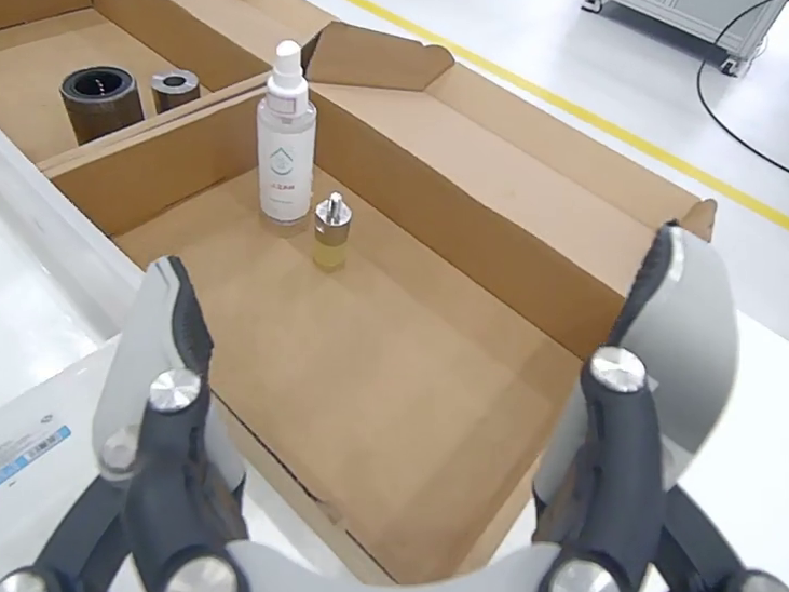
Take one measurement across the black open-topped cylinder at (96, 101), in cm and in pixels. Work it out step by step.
Actual size ~ 5.0 cm
Edge pixels: (67, 111), (137, 88)
Apparent size = sqrt((137 - 67)**2 + (111 - 88)**2) = 74 px
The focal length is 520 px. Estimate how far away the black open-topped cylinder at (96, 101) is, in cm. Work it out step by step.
Distance = focal length * actual size / apparent size = 520 * 5.0 / 74 = 35.1 cm
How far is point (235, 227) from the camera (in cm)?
39.8
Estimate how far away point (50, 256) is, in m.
0.324
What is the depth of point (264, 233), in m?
0.399
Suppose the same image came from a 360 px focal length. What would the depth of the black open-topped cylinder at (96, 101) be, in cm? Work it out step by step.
Distance = focal length * actual size / apparent size = 360 * 5.0 / 74 = 24.3 cm
